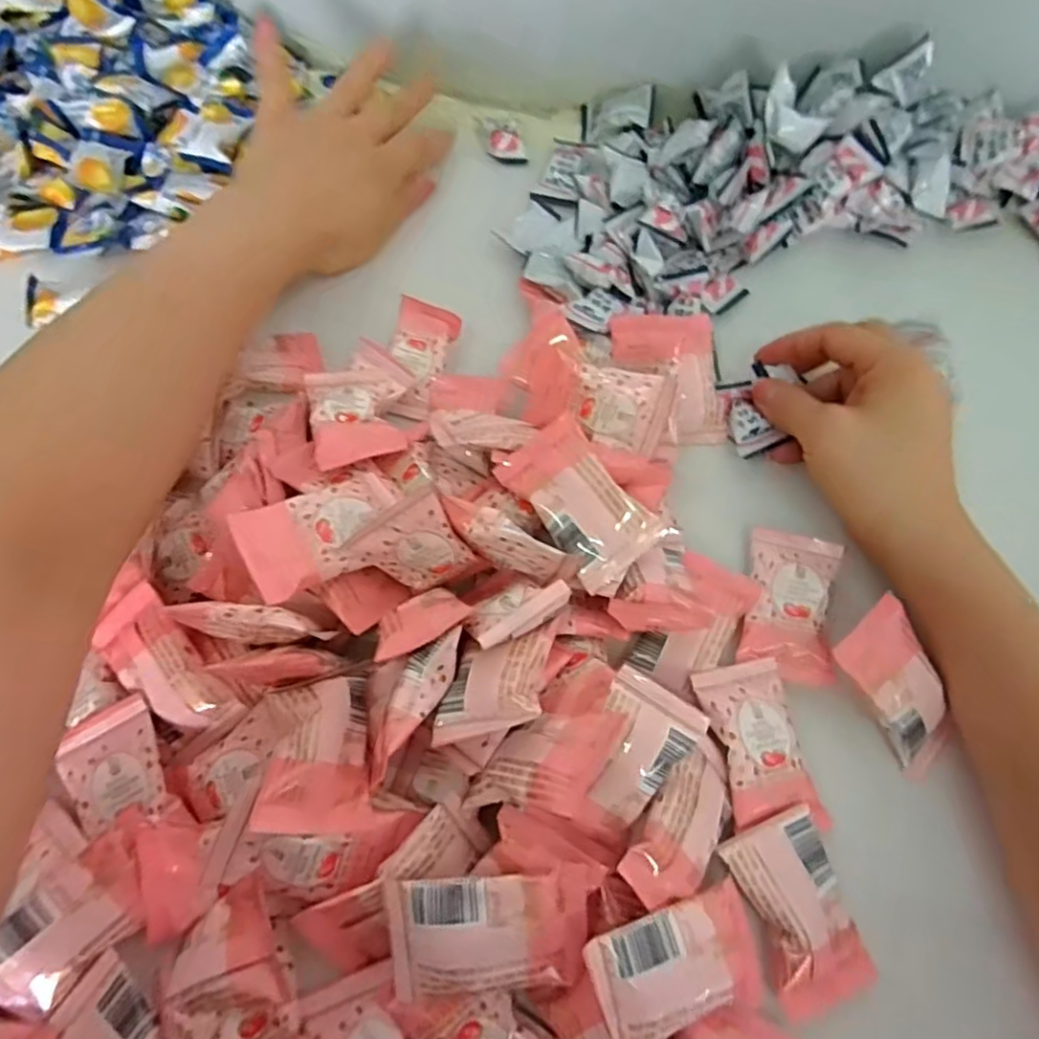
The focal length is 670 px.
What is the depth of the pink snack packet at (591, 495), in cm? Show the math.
Opposite edges: (524, 443), (632, 564)
Actual size ≈ 6.9 cm
Size in pixels = sqrt((632 - 524)^2 + (564 - 443)^2) = 162 px
Distance = focal length * actual size / size in pixels = 670 * 6.9 / 162 = 28.5 cm
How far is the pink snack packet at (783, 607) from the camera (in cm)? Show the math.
Opposite edges: (803, 536), (786, 681)
Actual size ≈ 6.7 cm
Size in pixels = sqrt((803 - 786)^2 + (681 - 536)^2) = 146 px
Distance = focal length * actual size / size in pixels = 670 * 6.7 / 146 = 30.7 cm
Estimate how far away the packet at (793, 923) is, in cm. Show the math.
Opposite edges: (760, 821), (834, 1006)
Actual size ≈ 7.5 cm
Size in pixels = sqrt((834 - 760)^2 + (1006 - 821)^2) = 199 px
Distance = focal length * actual size / size in pixels = 670 * 7.5 / 199 = 25.3 cm
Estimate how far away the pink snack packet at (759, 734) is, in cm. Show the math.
Opposite edges: (768, 658), (821, 829)
Actual size ≈ 7.4 cm
Size in pixels = sqrt((821 - 768)^2 + (829 - 658)^2) = 179 px
Distance = focal length * actual size / size in pixels = 670 * 7.4 / 179 = 27.7 cm
